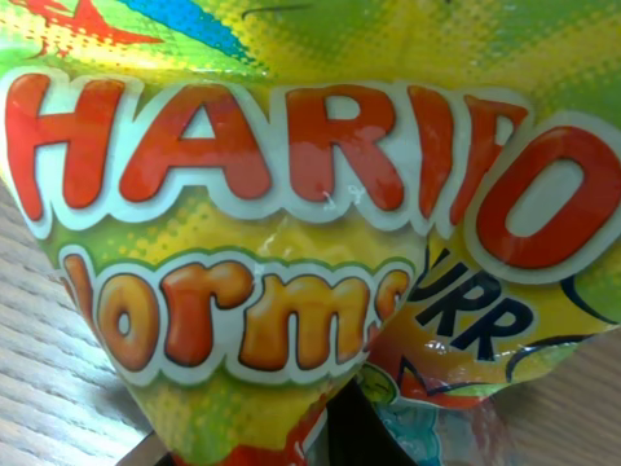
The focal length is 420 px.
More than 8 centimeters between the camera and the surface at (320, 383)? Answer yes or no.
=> No.
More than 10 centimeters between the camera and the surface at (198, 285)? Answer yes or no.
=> No.
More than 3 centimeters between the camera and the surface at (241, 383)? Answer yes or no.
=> Yes.
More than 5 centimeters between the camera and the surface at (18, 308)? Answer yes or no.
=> Yes.
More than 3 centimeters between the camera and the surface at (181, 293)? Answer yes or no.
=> Yes.
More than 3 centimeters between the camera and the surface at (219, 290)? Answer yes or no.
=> Yes.
